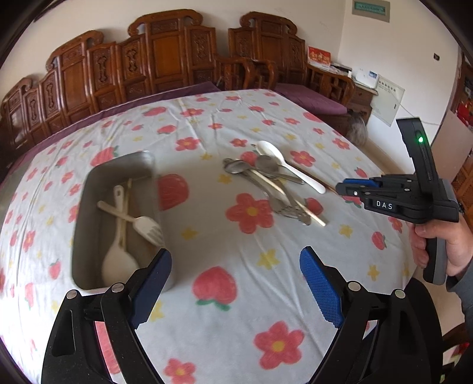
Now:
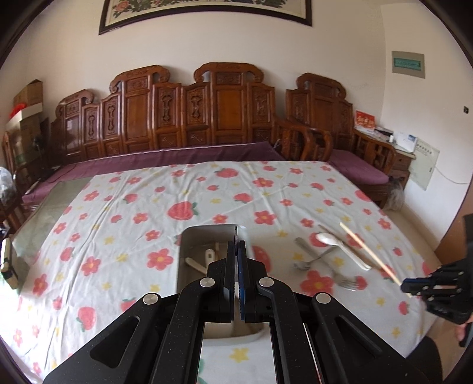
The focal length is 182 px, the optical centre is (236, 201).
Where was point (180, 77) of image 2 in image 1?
[115, 36]
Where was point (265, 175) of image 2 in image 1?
[196, 106]
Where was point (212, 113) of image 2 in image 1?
[149, 63]
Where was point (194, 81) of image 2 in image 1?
[129, 36]
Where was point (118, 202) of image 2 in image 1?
[51, 170]
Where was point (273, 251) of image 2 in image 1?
[193, 176]
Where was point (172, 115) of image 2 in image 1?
[109, 74]
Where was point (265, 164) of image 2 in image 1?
[199, 96]
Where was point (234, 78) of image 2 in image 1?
[171, 25]
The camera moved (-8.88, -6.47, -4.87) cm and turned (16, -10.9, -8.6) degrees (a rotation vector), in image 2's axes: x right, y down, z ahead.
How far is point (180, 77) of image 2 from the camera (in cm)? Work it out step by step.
Same point in image 1: (115, 36)
Lens distortion: too large to triangulate
Depth ≈ 108.4 cm
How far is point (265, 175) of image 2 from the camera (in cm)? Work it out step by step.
Same point in image 1: (196, 106)
Lens distortion: too large to triangulate
Depth ≈ 63.4 cm
